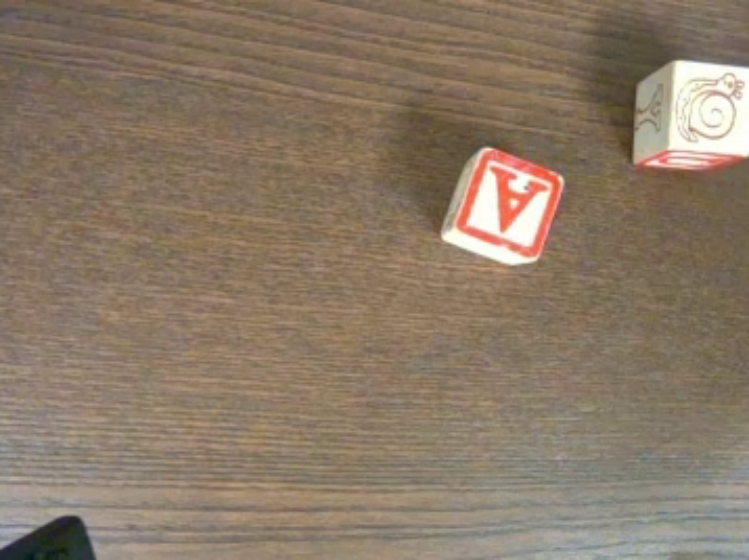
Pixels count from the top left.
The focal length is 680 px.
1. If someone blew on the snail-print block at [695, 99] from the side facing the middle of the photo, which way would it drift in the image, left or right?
right
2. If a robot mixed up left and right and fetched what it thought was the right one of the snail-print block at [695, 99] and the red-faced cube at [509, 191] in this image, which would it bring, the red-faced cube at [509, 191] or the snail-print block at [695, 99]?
the red-faced cube
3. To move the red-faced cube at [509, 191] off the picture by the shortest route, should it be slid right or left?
right
